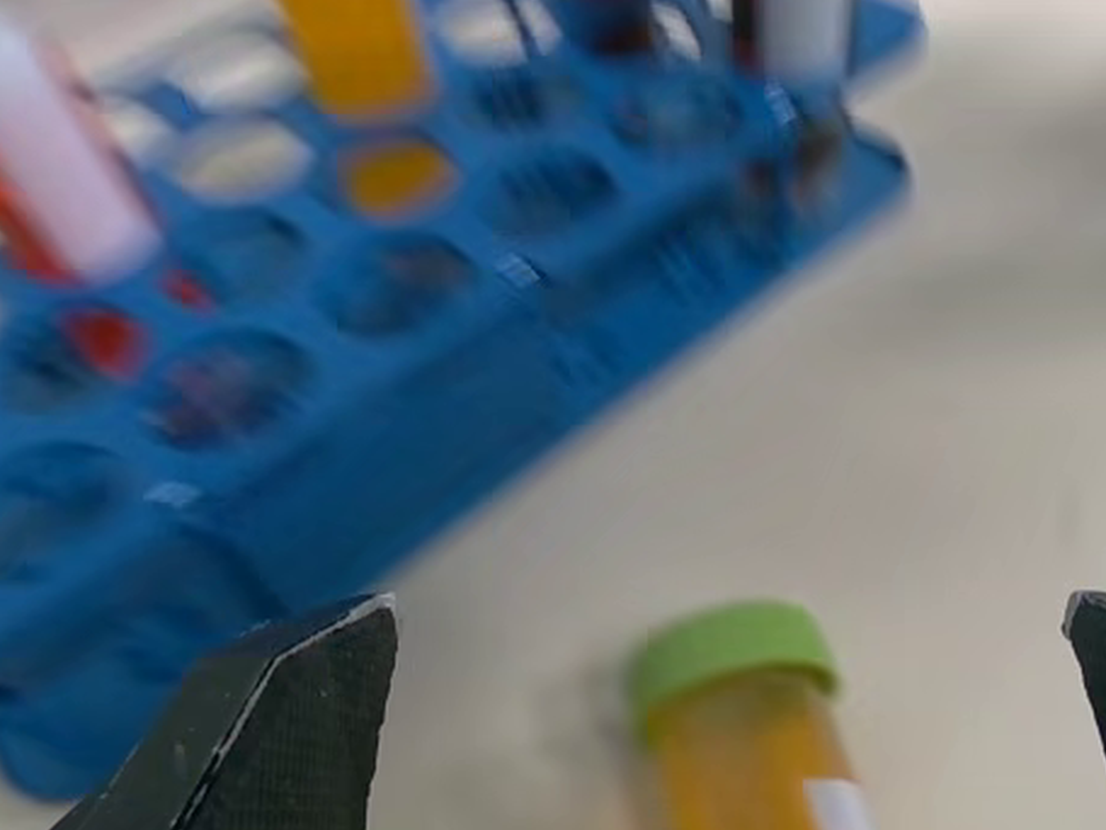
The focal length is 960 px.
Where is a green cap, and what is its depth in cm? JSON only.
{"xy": [736, 649], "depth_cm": 15.3}
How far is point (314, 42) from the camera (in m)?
0.215
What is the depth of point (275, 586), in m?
0.184
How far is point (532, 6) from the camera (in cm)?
24.1
